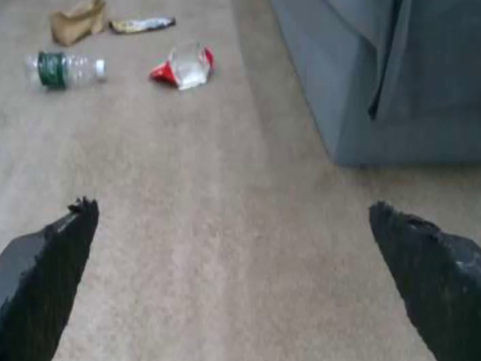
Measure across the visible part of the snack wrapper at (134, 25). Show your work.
True span ≈ 20.1 cm
Edges: (109, 27), (175, 23)
Span in the image = √((175 - 109)² + (27 - 23)²) = 66 px
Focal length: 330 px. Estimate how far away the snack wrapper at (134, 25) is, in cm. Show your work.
Depth = focal length · true span / span in the image = 330 · 20.1 / 66 = 100.5 cm
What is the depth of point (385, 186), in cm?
55.6
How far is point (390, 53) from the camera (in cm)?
40.6
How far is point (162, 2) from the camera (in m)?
1.17
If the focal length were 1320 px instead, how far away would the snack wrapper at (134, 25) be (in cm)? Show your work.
Depth = focal length · true span / span in the image = 1320 · 20.1 / 66 = 402.0 cm
